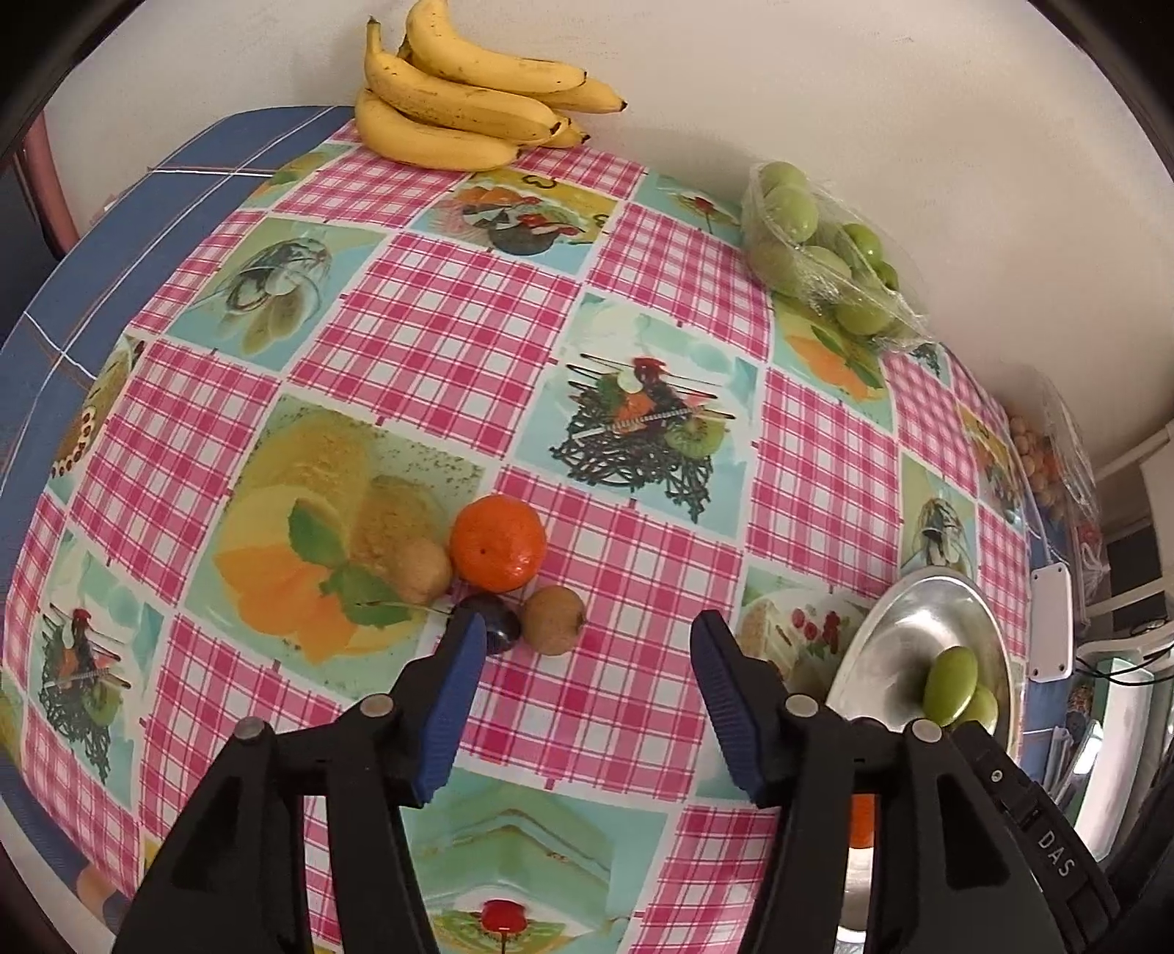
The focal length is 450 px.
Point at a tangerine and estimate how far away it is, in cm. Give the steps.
Pixel: (499, 542)
Edges: (476, 585), (519, 499)
Apparent size = √((519 - 476)² + (585 - 499)²) = 96 px
True size ≈ 3.5 cm
Depth = focal length · true size / apparent size = 450 · 3.5 / 96 = 16.4 cm
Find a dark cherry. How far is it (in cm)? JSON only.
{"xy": [499, 624], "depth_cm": 15.9}
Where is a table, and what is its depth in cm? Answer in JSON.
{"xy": [454, 322], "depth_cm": 21.9}
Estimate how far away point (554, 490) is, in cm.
20.2
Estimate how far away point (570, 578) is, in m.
0.19
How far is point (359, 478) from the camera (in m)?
0.18
